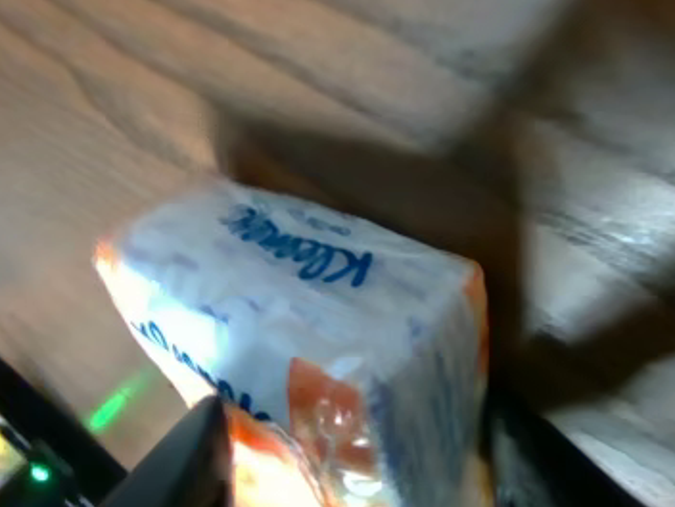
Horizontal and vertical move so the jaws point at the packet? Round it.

left: 0.01 meters, up: 0.03 meters

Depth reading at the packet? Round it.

0.08 meters

